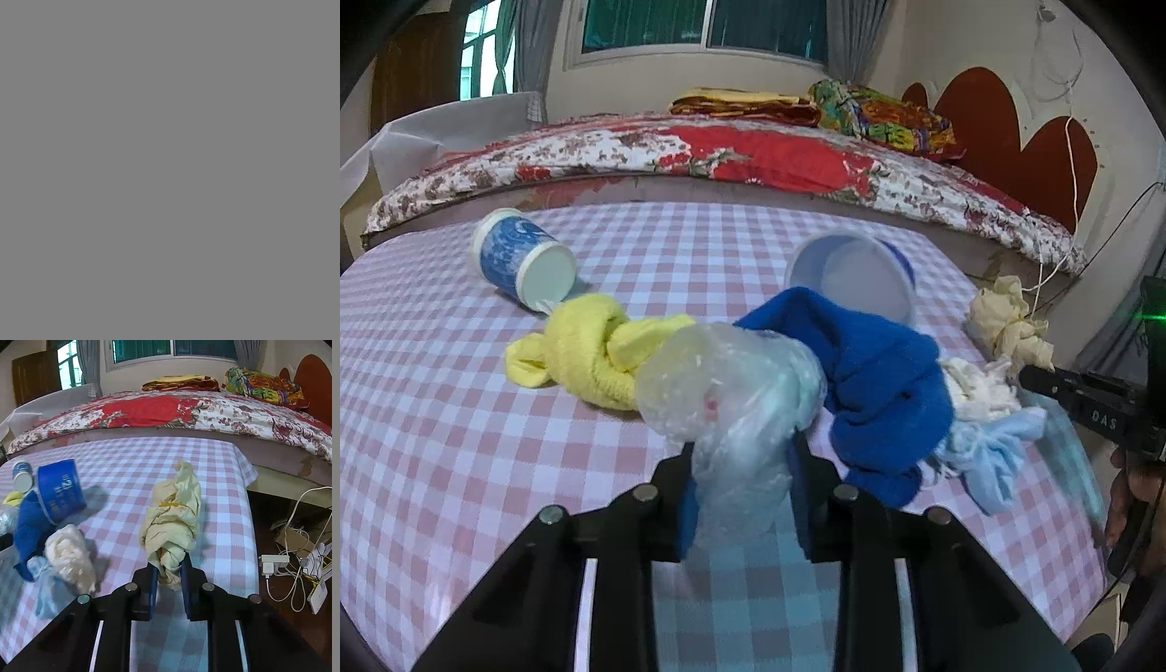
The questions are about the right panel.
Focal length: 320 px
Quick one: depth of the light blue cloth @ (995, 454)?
The camera is 12.4 centimeters from the light blue cloth @ (995, 454).
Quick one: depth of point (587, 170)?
The camera is 35.6 centimeters from point (587, 170).
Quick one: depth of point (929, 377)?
The camera is 12.5 centimeters from point (929, 377).
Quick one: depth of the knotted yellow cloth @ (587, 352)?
The camera is 13.1 centimeters from the knotted yellow cloth @ (587, 352).
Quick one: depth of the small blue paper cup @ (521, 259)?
The camera is 17.3 centimeters from the small blue paper cup @ (521, 259).
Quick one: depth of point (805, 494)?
The camera is 8.3 centimeters from point (805, 494).
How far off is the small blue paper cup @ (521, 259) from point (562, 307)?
Estimated: 7.5 centimeters.
